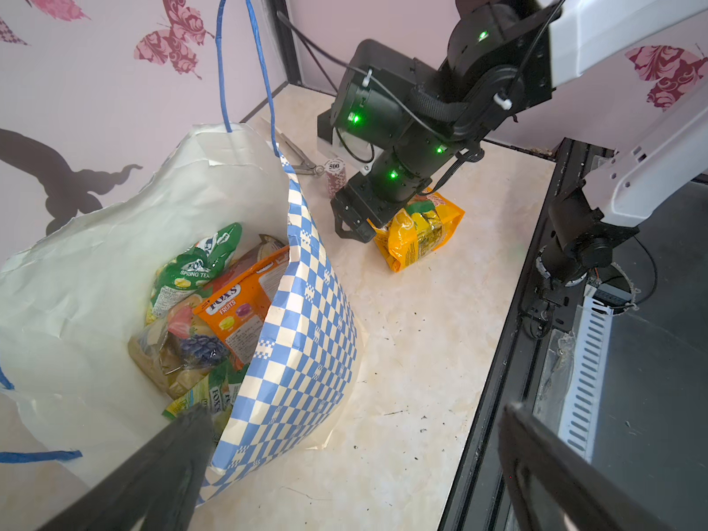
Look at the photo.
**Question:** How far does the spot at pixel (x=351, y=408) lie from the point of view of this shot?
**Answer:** Somewhere near 41.7 centimeters.

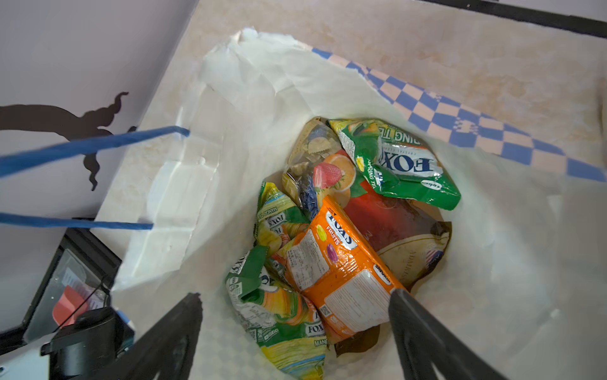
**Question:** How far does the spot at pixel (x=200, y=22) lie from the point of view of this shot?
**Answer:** Somewhere near 51.5 centimeters.

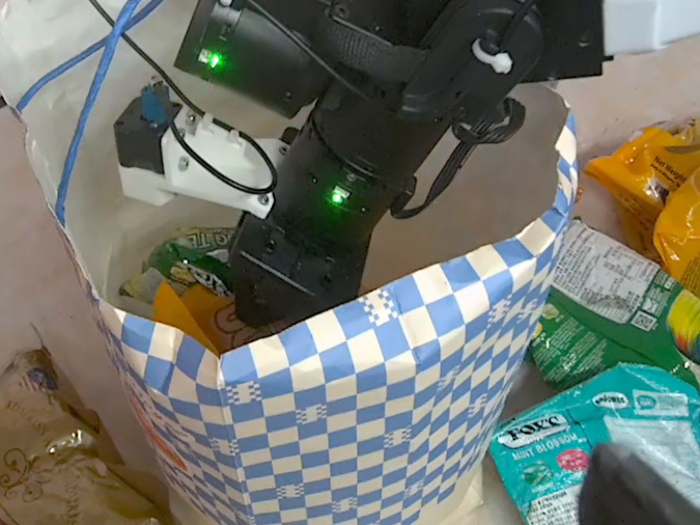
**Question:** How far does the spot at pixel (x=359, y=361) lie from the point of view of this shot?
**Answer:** Somewhere near 26.5 centimeters.

